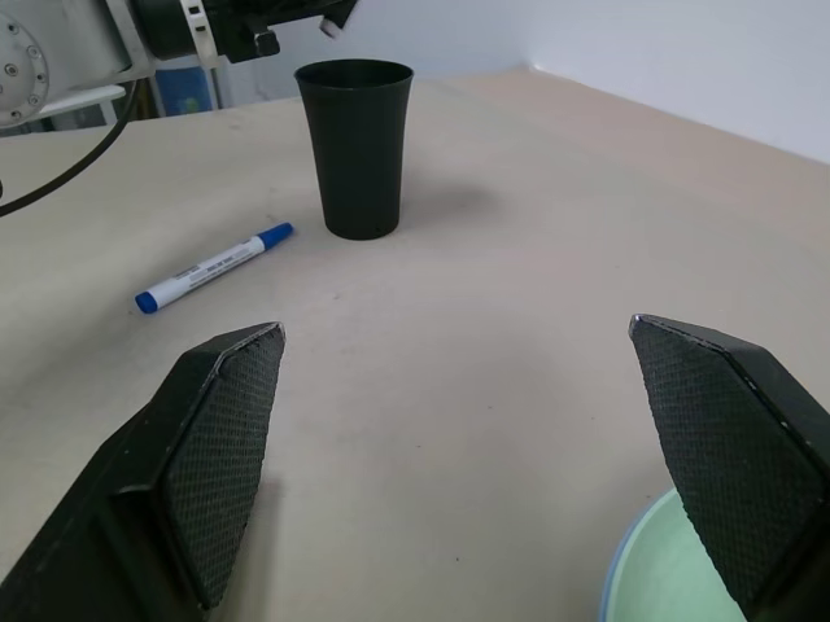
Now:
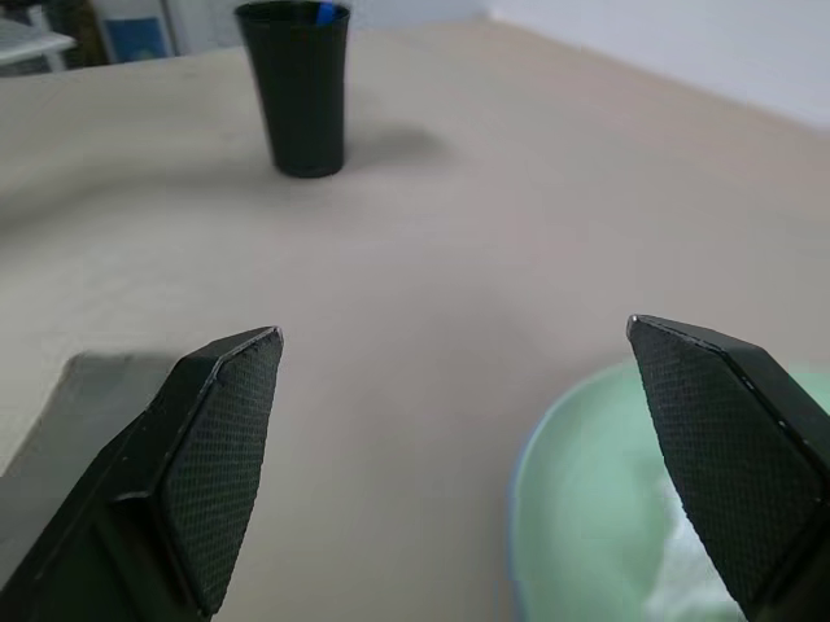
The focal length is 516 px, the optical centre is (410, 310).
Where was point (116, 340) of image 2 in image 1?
hidden
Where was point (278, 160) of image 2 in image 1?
[329, 219]
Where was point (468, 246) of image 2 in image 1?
[534, 315]
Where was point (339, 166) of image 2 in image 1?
[393, 227]
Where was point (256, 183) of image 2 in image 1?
[306, 243]
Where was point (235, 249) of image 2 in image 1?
[287, 315]
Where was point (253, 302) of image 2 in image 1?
[307, 377]
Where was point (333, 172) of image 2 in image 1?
[387, 233]
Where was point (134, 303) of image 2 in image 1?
hidden
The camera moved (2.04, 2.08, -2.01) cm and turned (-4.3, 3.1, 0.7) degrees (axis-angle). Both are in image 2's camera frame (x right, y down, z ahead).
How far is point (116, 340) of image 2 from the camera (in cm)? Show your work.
In image 1: hidden, so can't triangulate
Estimated depth ≈ 26.9 cm
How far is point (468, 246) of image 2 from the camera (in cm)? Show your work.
In image 1: (534, 315)
Lens distortion: small
Without the rotation = (534, 315) rotated by (4.3, -3.1, -0.7) degrees = (505, 275)
Parallax in x = 505 - 468 = 37 px
Pixels from centre = 505 - 410 = 95 px
Depth = (focal length * move right - pixels from centre * move ahead) / parallax = (516 * 2.04 - 95 * (-2.01)) / 37 = (1052.64 - (-190.95)) / 37 = 1243.59 / 37 = 33.6 cm
